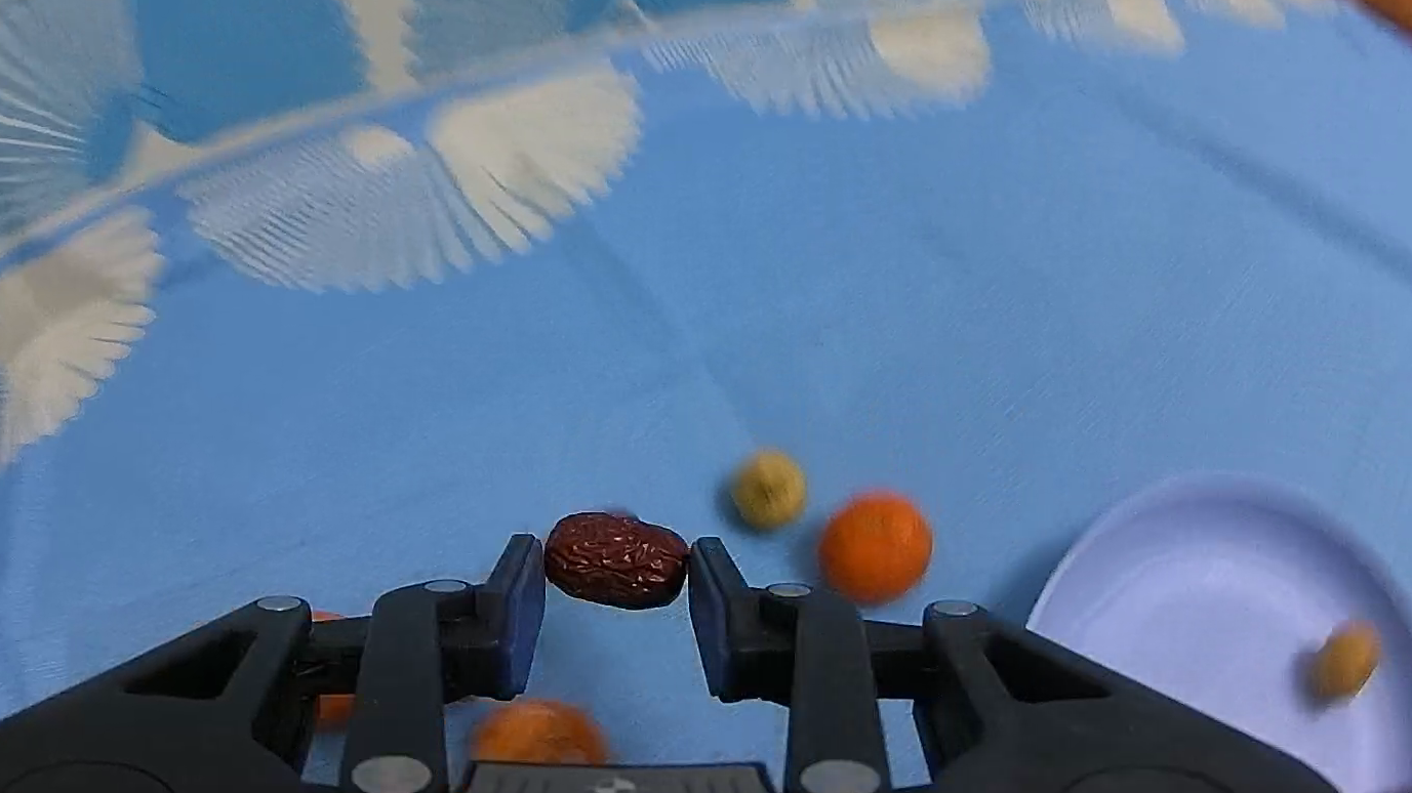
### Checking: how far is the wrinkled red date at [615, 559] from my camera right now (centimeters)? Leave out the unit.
14

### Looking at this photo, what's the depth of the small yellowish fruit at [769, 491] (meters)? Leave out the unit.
0.25

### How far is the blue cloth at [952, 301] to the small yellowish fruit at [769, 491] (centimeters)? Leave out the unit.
14

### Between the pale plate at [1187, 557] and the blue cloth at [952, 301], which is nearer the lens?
pale plate

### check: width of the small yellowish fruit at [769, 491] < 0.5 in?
Nope

